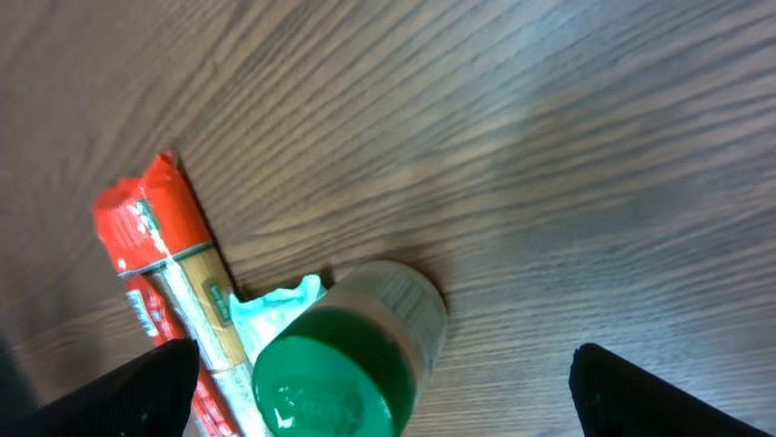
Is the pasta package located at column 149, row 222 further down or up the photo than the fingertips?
up
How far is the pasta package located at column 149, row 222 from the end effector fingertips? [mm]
217 millimetres
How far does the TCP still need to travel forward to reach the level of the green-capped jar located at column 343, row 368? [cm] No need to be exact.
3 centimetres
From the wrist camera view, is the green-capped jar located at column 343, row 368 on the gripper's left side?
yes
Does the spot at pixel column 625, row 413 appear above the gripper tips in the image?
no
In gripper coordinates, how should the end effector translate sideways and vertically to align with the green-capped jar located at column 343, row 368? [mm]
left by 14 millimetres and down by 35 millimetres
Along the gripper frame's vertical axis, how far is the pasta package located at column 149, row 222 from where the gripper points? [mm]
down by 36 millimetres
